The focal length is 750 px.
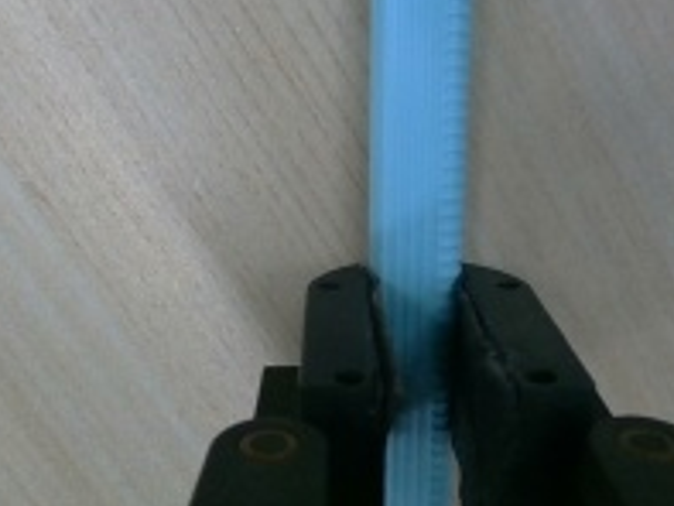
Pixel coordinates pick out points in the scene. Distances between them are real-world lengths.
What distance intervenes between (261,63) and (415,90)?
0.089 feet

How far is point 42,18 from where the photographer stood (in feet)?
0.333

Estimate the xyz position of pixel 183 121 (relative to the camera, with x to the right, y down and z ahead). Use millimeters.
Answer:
(-21, -18, 104)

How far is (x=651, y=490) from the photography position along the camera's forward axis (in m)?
0.061

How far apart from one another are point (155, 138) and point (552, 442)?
2.62 inches

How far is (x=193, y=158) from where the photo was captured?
0.345 feet

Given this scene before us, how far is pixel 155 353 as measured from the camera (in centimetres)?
11.2

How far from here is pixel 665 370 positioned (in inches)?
4.35

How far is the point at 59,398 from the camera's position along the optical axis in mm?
114

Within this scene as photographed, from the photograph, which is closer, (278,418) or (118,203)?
(278,418)

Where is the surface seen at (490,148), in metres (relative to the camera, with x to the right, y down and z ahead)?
(0.021, -0.014, 0.103)

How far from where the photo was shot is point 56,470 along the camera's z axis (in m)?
0.117

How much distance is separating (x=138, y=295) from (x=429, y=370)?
1.79 inches

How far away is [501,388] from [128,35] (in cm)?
6.8

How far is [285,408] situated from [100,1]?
0.199ft

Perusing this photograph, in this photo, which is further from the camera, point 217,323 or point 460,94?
point 217,323

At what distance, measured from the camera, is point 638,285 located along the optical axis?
0.108m

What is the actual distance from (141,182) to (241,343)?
2.7 centimetres

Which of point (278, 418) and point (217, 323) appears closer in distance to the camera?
point (278, 418)

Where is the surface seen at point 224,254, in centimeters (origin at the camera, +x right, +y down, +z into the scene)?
(-1.6, 0.0, 10.8)

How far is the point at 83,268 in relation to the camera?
0.109m
